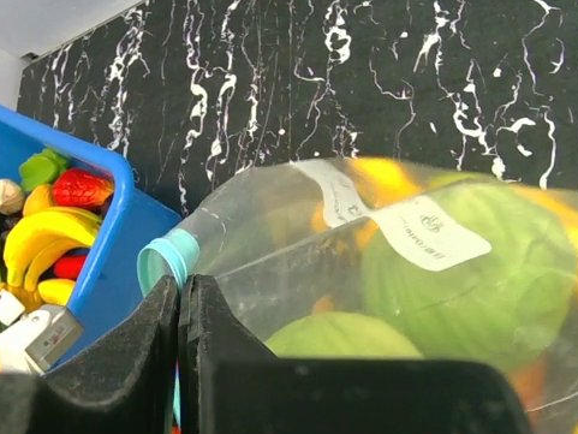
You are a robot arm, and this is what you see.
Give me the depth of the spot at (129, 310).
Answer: 47.0 centimeters
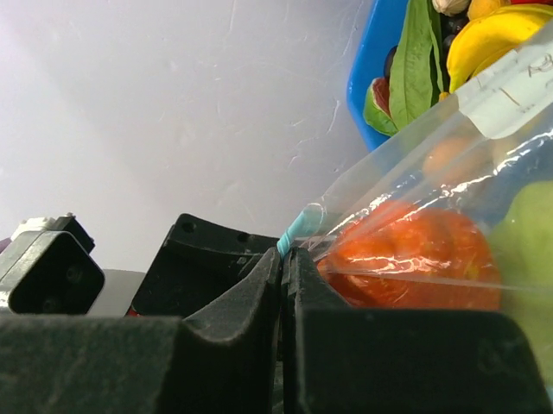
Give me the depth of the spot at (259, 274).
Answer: 11.5 centimeters
